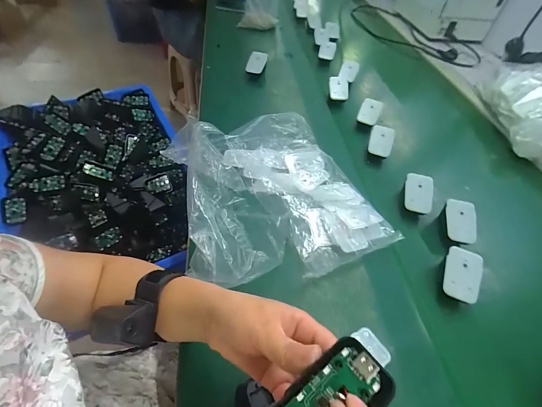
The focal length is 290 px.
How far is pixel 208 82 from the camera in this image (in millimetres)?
830

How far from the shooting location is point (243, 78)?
72.4cm

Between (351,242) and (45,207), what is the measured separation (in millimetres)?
602

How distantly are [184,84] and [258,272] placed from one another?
1352mm

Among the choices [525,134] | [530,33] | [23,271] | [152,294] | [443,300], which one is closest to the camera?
[23,271]

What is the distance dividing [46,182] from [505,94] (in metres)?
0.964

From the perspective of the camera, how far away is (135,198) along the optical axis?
625mm

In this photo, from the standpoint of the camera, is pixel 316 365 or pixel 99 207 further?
pixel 99 207

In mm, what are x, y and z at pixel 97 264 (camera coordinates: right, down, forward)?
(-198, 69, 327)

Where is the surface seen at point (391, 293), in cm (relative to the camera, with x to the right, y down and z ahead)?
(16.1, 12.0, 38.3)

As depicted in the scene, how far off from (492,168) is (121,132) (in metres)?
0.846

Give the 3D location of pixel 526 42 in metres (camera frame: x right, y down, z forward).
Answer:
(0.549, -0.345, 0.615)

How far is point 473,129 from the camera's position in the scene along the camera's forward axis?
79.3 cm

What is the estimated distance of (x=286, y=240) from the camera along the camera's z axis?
1.342 ft

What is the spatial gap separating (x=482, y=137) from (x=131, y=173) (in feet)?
2.937

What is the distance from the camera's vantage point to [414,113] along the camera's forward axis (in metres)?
1.021

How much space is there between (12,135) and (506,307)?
1186mm

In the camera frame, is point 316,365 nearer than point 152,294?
Yes

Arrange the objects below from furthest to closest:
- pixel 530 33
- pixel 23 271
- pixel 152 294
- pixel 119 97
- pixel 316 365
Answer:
pixel 119 97
pixel 530 33
pixel 152 294
pixel 23 271
pixel 316 365

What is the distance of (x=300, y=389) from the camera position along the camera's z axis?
0.577 feet

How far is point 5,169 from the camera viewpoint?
0.613 m

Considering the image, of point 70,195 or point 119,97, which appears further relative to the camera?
point 119,97

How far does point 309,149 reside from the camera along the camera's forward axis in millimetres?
542
